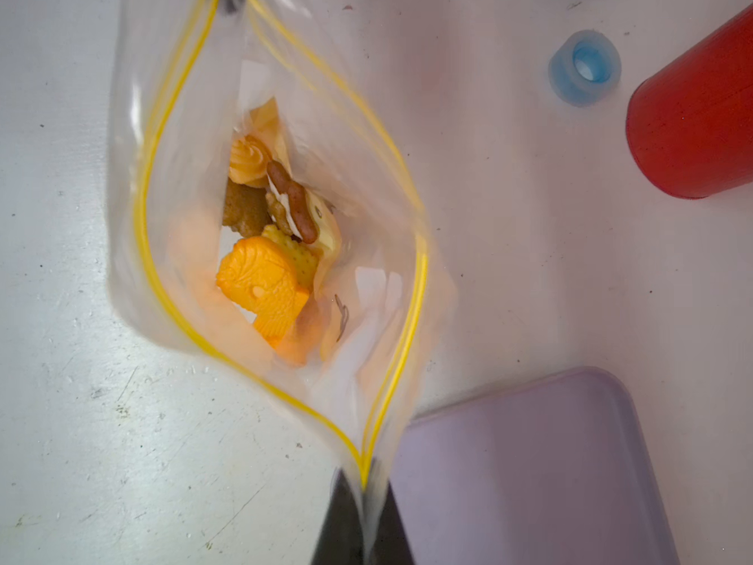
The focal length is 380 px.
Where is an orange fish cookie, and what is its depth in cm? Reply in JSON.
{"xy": [259, 274], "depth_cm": 18.8}
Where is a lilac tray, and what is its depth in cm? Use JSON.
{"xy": [526, 490], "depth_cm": 26.7}
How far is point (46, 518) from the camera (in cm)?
22.1
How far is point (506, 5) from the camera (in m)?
0.319
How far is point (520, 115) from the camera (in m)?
0.307
